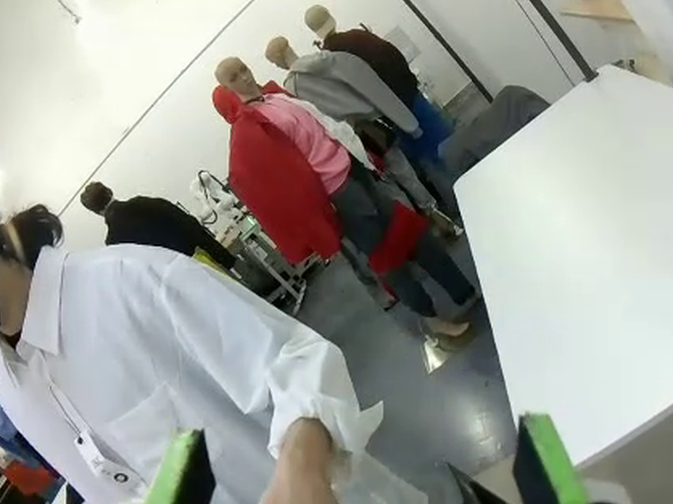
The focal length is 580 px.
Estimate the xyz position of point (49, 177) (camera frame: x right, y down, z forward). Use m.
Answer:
(-2.560, -0.671, 4.719)

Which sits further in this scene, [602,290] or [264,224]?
[264,224]

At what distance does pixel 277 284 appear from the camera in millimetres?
4685

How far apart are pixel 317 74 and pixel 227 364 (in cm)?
263.1

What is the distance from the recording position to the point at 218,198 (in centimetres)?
455.5

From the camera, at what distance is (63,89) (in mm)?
4252

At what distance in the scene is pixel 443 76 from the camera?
13.118ft

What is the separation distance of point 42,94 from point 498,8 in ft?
11.762

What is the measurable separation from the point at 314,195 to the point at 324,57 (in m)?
1.190

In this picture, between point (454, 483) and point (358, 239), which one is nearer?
point (454, 483)

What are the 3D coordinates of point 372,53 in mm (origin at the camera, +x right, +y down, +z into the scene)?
(205, -1130, 3177)

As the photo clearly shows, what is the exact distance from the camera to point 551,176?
1204 millimetres

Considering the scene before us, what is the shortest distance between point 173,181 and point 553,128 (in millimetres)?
3685

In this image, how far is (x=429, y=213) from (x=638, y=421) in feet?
8.842

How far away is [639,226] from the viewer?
33.25 inches

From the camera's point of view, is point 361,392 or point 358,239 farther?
point 361,392

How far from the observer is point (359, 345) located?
3160 mm

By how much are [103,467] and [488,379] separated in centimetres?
163.4

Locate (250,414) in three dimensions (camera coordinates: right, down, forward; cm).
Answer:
(-11.7, 22.0, 75.9)

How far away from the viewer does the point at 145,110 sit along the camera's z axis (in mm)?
4276

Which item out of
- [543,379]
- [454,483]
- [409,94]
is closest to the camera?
[543,379]

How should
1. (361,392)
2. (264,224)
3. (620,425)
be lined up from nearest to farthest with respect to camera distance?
(620,425) < (264,224) < (361,392)

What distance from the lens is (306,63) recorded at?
10.227 ft
